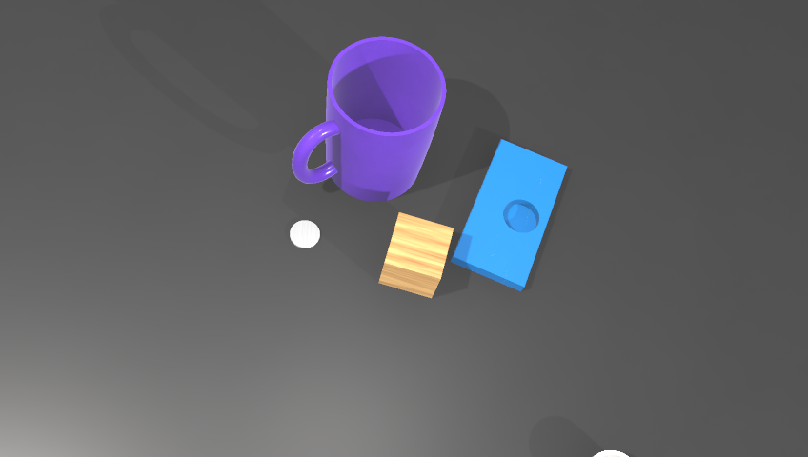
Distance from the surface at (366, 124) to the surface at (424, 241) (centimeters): 11.6 cm
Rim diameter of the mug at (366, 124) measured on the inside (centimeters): 6.9 cm
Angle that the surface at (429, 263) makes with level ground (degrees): 0 deg
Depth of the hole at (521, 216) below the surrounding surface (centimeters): 0.8 cm
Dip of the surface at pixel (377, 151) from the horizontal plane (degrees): 89 deg
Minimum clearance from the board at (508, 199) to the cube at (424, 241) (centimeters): 0.6 cm
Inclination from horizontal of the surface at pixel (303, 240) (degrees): 0 deg
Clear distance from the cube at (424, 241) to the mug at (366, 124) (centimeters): 2.5 cm
